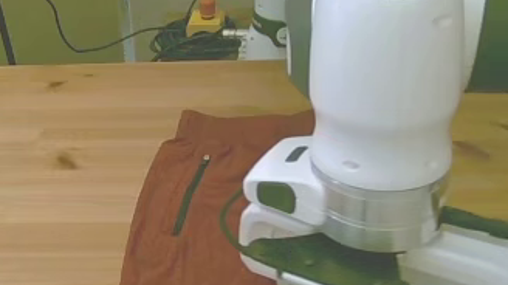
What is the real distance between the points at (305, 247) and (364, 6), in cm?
19.5
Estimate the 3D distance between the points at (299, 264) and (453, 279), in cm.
10.7
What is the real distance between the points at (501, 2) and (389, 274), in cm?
19.2
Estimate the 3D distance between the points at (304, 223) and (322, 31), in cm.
14.1
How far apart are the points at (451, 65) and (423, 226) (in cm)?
10.5
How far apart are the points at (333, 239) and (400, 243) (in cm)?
5.0
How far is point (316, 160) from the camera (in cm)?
38.5
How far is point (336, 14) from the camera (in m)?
0.333
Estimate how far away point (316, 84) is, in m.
0.364
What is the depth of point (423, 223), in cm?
37.2
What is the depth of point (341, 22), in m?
0.331
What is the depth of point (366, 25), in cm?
32.2
